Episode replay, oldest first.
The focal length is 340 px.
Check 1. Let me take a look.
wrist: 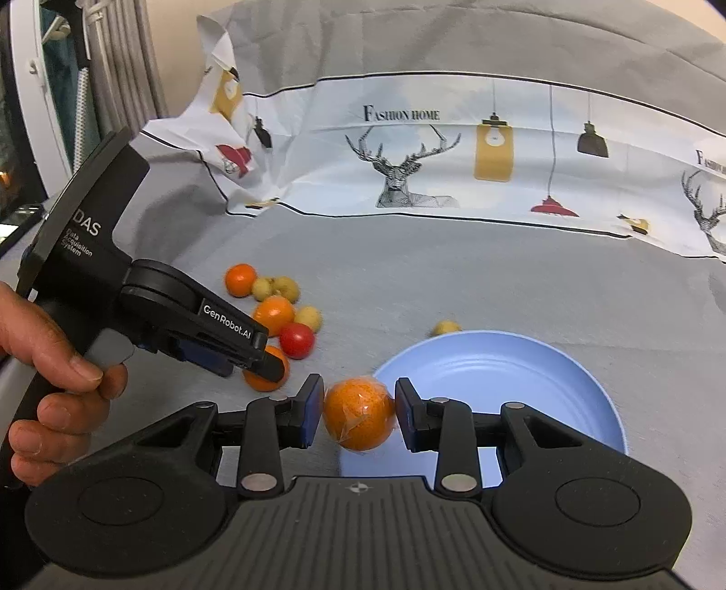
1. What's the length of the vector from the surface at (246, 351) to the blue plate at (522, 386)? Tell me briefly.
Straight line: 20.5cm.
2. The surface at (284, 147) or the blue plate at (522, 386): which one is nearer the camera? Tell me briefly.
The blue plate at (522, 386), it seems.
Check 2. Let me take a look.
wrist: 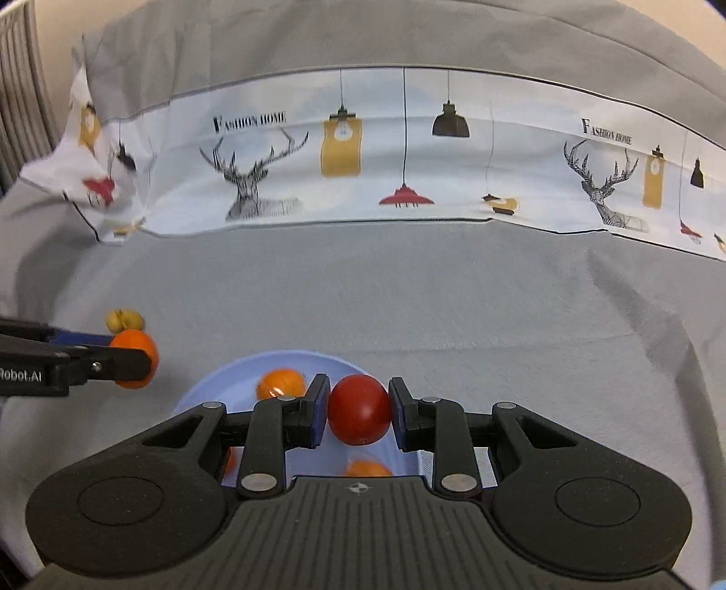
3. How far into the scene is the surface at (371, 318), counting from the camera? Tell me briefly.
33.9cm.
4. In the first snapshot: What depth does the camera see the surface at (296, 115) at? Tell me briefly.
Estimated at 53.7cm.
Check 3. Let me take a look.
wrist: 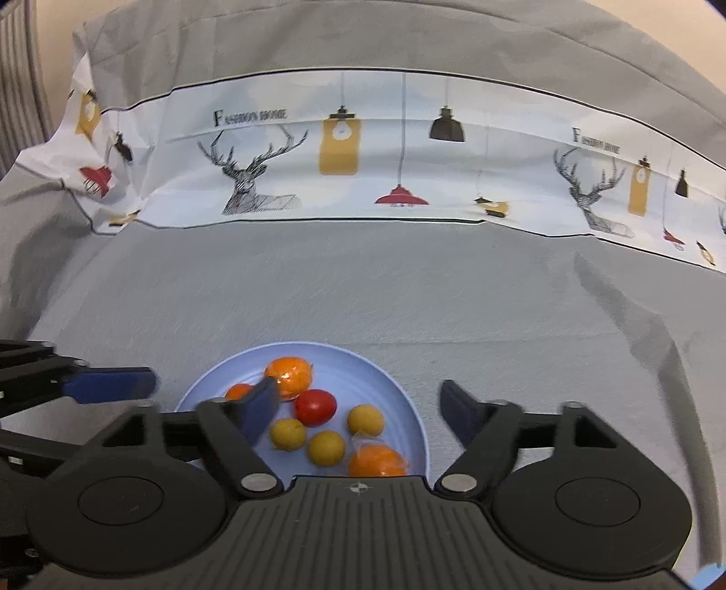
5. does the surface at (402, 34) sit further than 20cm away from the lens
Yes.
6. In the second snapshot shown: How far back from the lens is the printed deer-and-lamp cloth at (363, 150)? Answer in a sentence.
I'd say 49.0cm.
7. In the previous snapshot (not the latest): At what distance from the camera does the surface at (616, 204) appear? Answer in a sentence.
The depth is 48.4cm.
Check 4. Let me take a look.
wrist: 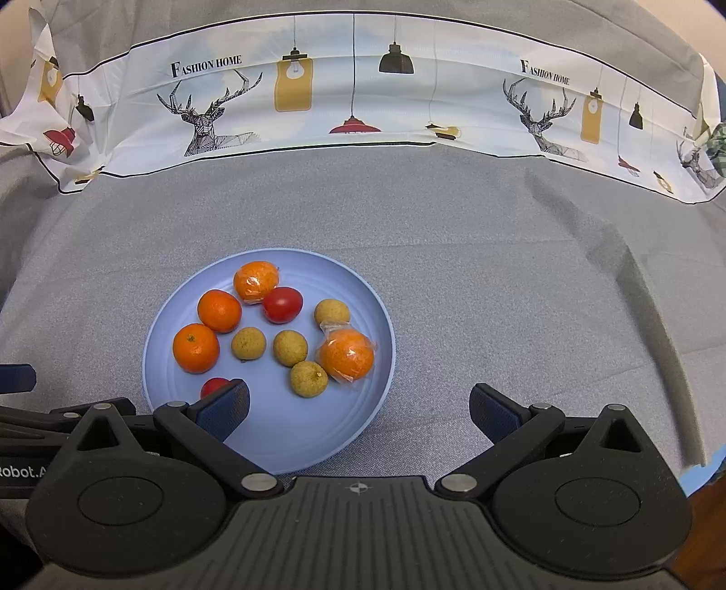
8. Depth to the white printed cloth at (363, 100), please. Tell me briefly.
Somewhere near 49.7cm.
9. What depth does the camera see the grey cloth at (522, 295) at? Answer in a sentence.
The camera is 31.7cm from the grey cloth at (522, 295).
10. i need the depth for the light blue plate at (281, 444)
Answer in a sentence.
The depth is 22.0cm.
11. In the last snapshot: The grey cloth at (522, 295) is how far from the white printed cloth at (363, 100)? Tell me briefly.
approx 41.0cm
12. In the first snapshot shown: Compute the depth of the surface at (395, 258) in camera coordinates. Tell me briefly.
39.4cm, roughly.
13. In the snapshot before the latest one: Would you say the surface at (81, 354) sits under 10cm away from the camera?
No.
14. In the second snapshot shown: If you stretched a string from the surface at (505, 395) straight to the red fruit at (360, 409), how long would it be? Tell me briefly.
19.3cm
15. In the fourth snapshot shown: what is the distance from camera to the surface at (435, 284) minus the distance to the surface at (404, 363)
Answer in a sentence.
I'd say 5.3cm.
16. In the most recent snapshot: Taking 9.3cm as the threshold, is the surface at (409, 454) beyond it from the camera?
Yes.
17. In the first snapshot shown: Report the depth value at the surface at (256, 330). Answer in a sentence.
The depth is 19.3cm.
